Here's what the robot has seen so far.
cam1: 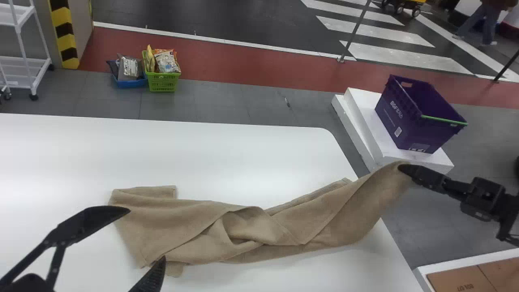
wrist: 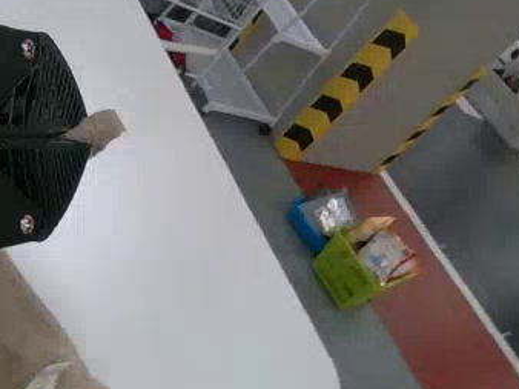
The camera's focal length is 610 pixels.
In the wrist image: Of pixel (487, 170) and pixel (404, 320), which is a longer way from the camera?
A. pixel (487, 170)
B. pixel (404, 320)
A
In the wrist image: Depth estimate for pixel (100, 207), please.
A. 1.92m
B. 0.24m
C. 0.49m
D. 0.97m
C
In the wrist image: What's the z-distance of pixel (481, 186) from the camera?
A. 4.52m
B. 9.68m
A
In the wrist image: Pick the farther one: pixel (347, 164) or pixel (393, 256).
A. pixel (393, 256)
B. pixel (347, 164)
B
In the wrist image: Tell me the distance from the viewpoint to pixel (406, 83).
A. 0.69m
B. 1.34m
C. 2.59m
C
